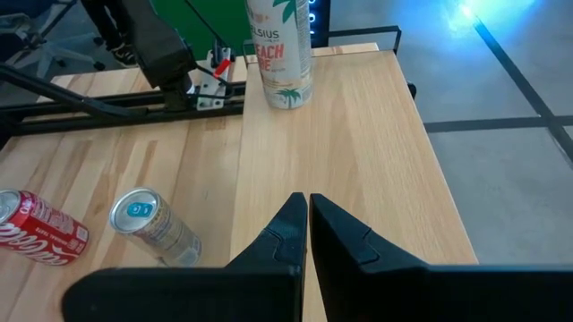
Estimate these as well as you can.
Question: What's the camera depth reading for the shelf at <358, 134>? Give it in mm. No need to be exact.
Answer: 309

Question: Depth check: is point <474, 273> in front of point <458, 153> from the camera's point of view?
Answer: Yep

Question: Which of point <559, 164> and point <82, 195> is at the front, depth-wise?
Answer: point <82, 195>

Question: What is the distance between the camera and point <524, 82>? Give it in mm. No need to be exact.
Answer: 1659

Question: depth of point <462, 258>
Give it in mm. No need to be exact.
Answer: 223

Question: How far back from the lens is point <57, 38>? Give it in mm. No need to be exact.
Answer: 2461

